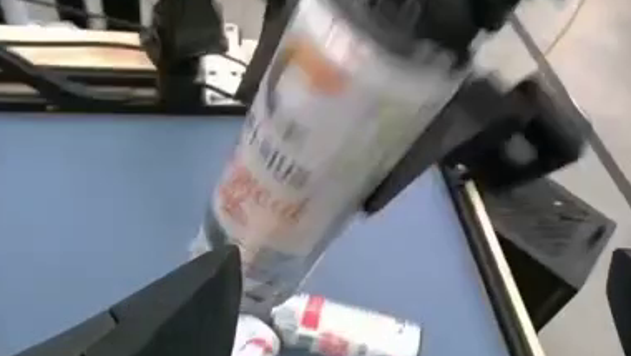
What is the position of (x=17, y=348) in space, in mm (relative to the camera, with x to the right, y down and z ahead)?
(-279, 162, 545)

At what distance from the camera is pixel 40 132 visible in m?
0.721

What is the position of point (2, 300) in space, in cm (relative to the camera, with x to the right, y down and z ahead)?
(-30.9, 12.2, 57.5)

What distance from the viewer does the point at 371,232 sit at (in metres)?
0.695

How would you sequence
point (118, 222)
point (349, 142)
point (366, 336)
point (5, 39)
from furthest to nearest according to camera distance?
point (5, 39) → point (118, 222) → point (366, 336) → point (349, 142)

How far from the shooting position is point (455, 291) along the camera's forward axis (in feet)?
2.146

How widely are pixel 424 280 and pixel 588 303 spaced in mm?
1179

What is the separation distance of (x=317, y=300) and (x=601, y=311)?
135.5 cm

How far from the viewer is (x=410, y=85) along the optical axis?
0.659 feet

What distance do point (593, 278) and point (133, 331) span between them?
71.98 inches

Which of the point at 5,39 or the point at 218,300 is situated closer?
the point at 218,300

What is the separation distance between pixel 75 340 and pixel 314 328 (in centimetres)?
49.1

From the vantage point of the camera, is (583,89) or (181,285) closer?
(181,285)

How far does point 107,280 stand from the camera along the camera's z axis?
603 mm

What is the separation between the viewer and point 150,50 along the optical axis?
2.515 feet

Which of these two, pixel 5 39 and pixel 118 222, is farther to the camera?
pixel 5 39

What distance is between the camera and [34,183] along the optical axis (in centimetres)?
67.0

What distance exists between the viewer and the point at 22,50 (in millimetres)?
786

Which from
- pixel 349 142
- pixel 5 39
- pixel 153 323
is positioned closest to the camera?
pixel 153 323

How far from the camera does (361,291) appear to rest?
637 mm

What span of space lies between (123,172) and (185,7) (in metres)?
0.216

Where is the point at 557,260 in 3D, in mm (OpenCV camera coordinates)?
(501, 171, 1051)

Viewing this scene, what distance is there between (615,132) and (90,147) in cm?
218.2
